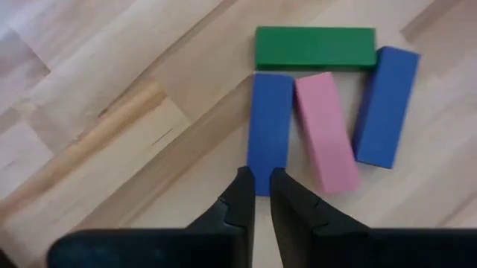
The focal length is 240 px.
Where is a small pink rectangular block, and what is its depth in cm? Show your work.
Pixel: (335, 167)
Edges: (311, 76), (341, 190)
Size in the image = sqrt((341 - 311)^2 + (190 - 76)^2) = 118 px
Real size: about 7.3 cm
Distance = focal length * real size / size in the image = 240 * 7.3 / 118 = 14.8 cm
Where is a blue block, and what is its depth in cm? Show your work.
Pixel: (381, 115)
Edges: (369, 163), (398, 49)
Size in the image = sqrt((398 - 369)^2 + (163 - 49)^2) = 118 px
Real size: about 7.3 cm
Distance = focal length * real size / size in the image = 240 * 7.3 / 118 = 14.8 cm
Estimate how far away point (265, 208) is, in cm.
16.2
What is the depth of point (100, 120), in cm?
16.0
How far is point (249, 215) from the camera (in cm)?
6.6
